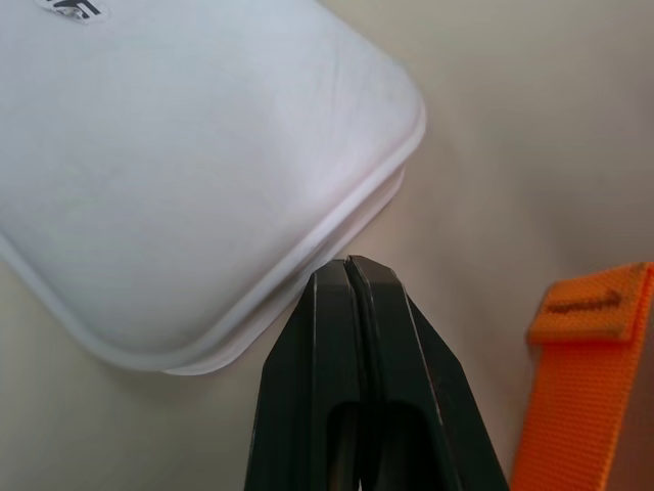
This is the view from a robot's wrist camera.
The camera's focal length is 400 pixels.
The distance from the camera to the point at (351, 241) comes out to 10.0cm.
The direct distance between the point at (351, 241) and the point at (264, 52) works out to 5.1cm.
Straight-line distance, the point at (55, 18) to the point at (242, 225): 7.4cm.
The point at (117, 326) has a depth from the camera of 7.6cm.
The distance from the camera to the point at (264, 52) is 9.7cm.
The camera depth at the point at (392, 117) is 9.5cm.
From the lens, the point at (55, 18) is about 9.8cm away.
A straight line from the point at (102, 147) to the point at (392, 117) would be 6.5cm long.
